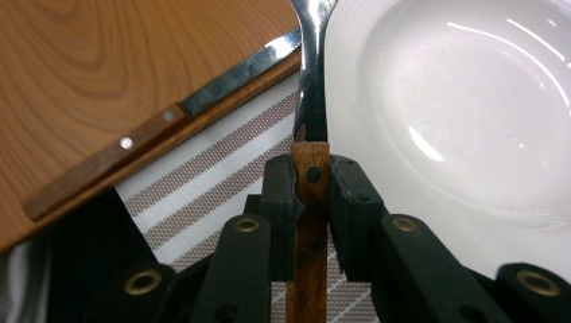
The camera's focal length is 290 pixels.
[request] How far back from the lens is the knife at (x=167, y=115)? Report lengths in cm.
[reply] 16.9
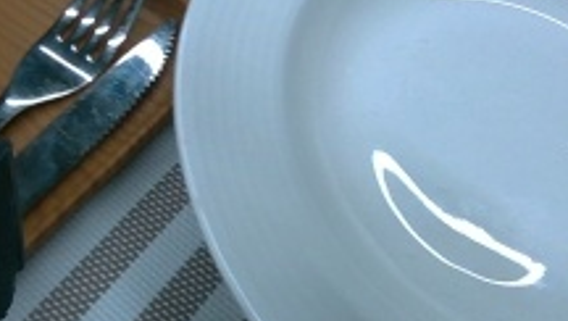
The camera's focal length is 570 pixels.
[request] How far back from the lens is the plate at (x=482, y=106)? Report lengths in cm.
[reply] 19.0
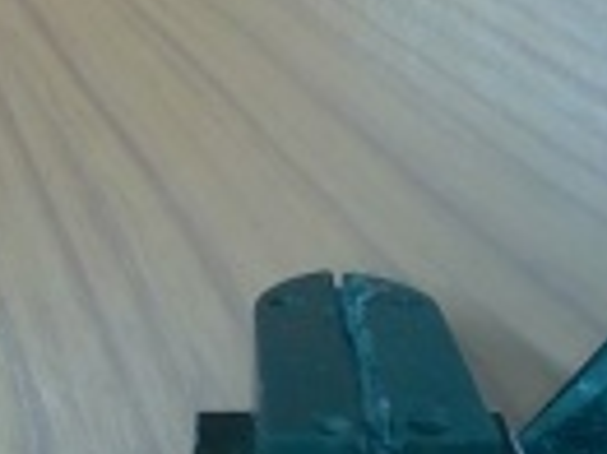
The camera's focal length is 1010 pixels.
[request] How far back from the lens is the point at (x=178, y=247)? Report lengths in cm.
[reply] 12.7
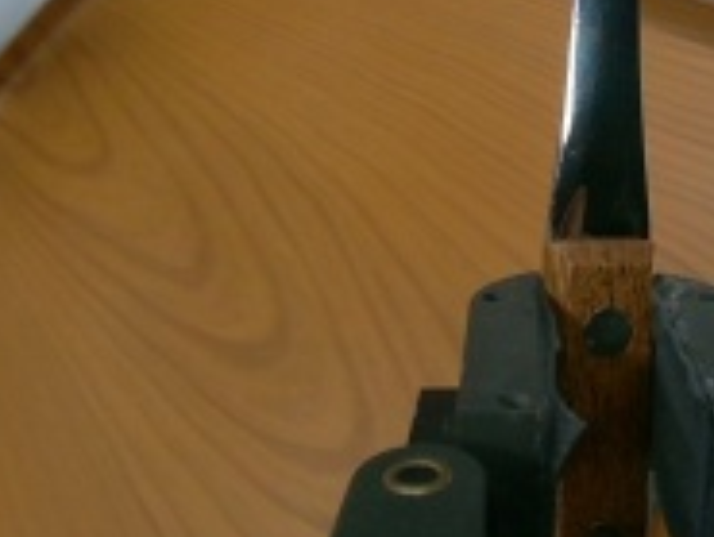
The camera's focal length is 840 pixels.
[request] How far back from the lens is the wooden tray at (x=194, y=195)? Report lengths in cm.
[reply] 30.2
